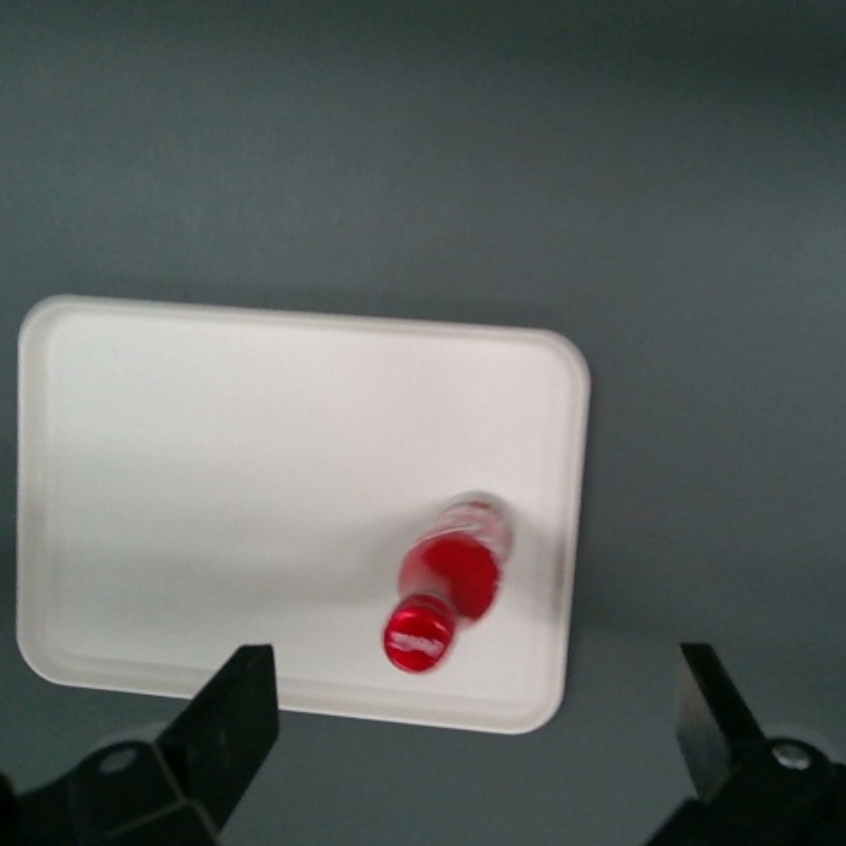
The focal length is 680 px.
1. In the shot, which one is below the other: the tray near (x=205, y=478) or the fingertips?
The fingertips
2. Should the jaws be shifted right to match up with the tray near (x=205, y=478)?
No
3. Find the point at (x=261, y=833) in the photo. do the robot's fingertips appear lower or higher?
Higher
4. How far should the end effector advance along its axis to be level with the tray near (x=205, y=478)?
279 mm
